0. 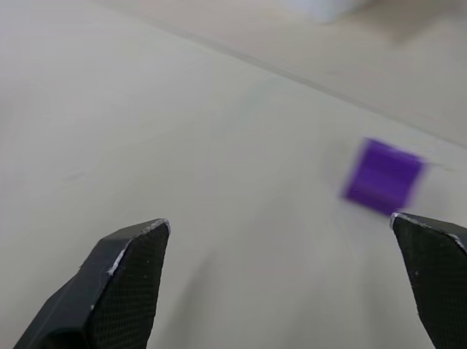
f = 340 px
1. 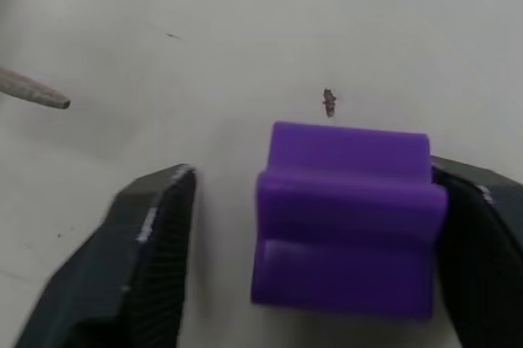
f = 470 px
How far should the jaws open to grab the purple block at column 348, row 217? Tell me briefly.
About 0.03m.
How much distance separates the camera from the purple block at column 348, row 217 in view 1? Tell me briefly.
Around 0.08m.
